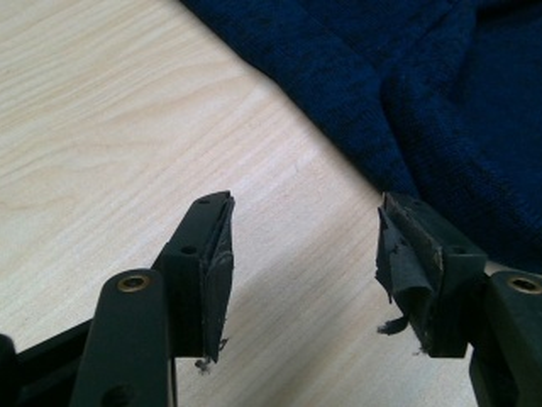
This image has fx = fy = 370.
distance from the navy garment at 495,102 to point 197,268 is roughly 16.2 centimeters
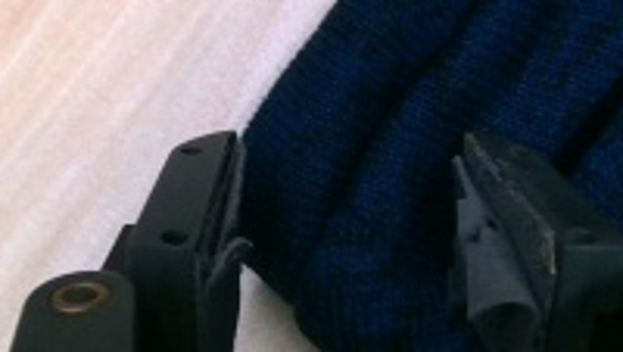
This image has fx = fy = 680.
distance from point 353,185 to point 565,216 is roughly 3.8 centimeters
